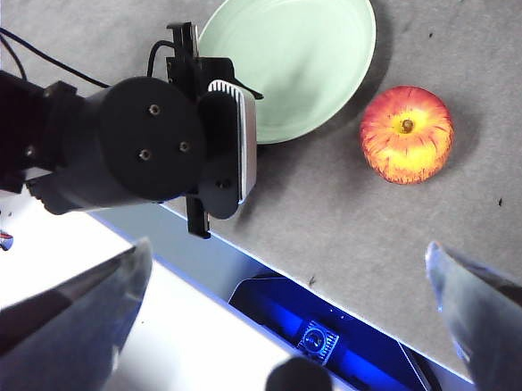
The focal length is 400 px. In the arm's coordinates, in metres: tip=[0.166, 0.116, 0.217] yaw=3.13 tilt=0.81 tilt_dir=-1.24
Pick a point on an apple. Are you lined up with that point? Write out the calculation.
Apple: pixel (406, 135)
Going straight down, the gripper lands at: (378, 303)
Gap right in the picture ≈ 0.036 m
Gap up in the picture ≈ 0.109 m
Picture right, in the arm's axes = (cos(yaw), sin(yaw)) = (cos(3.13), sin(3.13)) = (-1.000, 0.012)
Picture up, in the arm's axes = (-sin(yaw), cos(yaw)) = (-0.012, -1.000)
Move = gap right × picture right + gap up × picture up = 0.036 × (-1.000, 0.012) + 0.109 × (-0.012, -1.000) = (-0.037, -0.109) m
New position = tip + move = (0.166, 0.116) + (-0.037, -0.109) = (0.129, 0.007) m
Distance to move = √((-0.037)² + (-0.109)²) = 0.115 m
Lined up (within 0.02 m)? 0.115 ≥ 0.02, so no
